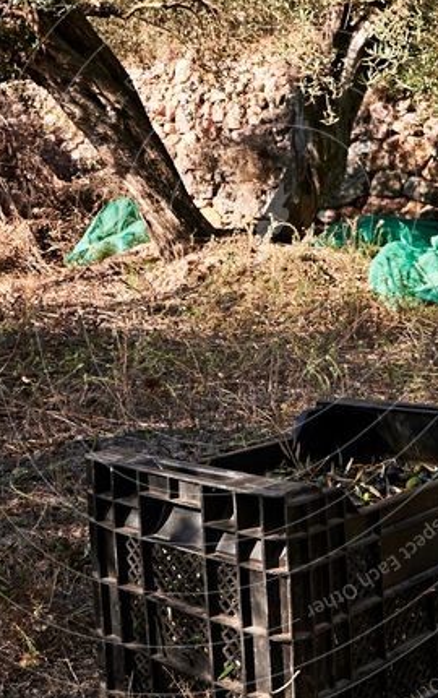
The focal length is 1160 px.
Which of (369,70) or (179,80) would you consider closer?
(369,70)

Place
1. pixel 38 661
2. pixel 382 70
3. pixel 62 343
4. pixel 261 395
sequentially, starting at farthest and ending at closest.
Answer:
pixel 382 70
pixel 62 343
pixel 261 395
pixel 38 661

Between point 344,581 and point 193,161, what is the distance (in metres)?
9.62

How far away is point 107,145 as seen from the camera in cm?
941

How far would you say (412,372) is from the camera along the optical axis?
5963 millimetres

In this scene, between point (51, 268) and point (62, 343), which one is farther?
point (51, 268)

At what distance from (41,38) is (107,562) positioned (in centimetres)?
651

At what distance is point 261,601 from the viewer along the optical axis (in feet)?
8.55

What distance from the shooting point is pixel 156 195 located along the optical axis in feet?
31.2

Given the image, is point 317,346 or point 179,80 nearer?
point 317,346

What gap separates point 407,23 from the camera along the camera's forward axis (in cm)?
787

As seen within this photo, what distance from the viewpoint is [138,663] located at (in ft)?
9.80

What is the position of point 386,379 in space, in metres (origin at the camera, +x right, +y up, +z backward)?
(0.87, -0.15, -5.99)

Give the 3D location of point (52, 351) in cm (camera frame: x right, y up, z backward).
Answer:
(-97, -1, -688)

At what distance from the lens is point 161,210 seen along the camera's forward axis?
31.2 ft

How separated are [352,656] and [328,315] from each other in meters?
4.45

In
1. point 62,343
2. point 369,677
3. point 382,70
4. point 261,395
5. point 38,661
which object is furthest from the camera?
point 382,70

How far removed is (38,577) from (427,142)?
8.21 meters

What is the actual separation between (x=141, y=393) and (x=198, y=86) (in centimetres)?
673

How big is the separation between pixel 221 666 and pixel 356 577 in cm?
38

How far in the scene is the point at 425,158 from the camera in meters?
11.1

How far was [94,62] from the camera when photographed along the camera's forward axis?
30.2 ft

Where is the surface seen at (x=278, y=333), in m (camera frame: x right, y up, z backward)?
(0.35, 0.09, -6.85)
